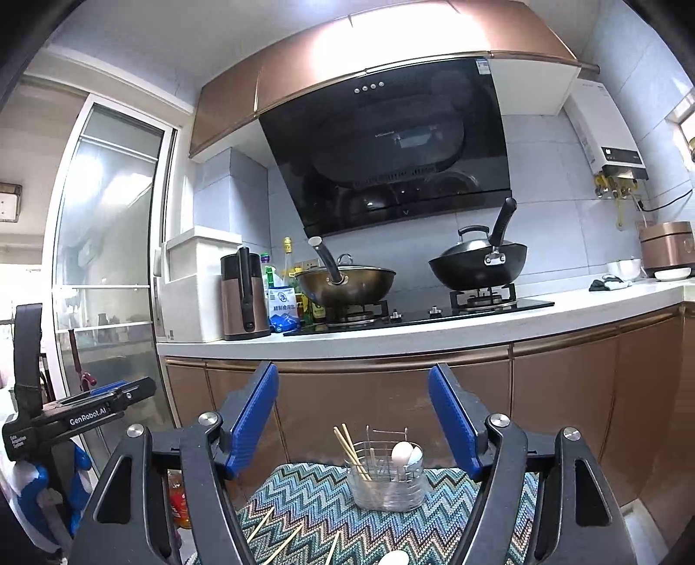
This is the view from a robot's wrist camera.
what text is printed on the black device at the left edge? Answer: It reads GenRobot.AI in white letters.
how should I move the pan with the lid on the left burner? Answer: Grip it by its long handle, keep it level so the lid stays on, and treat it as hot until checked.
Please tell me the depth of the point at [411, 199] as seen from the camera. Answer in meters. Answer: About 0.988 meters.
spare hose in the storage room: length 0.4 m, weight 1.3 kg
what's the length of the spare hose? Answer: 0.4 m
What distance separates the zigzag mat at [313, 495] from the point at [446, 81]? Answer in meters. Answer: About 1.240 meters.
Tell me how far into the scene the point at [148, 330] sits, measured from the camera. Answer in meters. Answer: About 0.935 meters.
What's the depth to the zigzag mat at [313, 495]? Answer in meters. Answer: About 0.465 meters.
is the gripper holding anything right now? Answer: No, the jaws are open with nothing between the blue pads.
